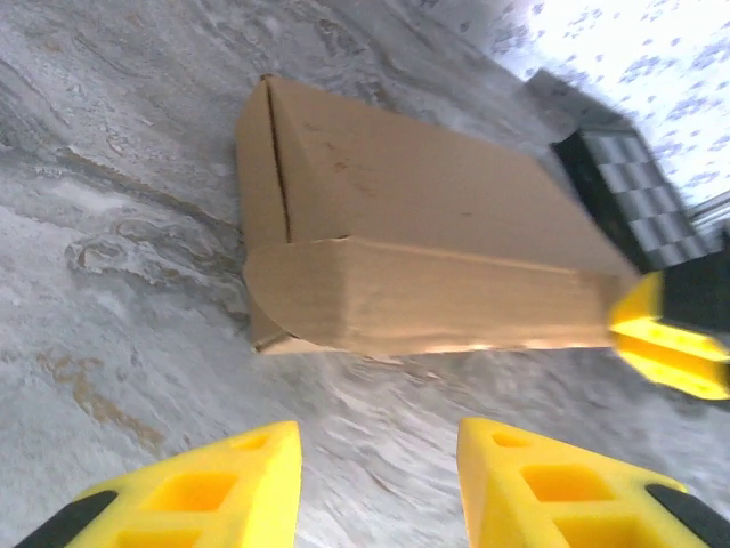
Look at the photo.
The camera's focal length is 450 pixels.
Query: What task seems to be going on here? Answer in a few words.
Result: Handling a cardboard box
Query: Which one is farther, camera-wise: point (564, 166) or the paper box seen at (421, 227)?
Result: point (564, 166)
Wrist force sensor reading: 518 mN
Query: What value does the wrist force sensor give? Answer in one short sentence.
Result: The wrist force sensor reads 518 mN.
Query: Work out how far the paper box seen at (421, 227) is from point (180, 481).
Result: 6.7 inches
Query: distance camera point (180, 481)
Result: 2.7 inches
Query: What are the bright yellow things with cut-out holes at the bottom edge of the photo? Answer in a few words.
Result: The gripper's fingers
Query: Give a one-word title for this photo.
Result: Packaging
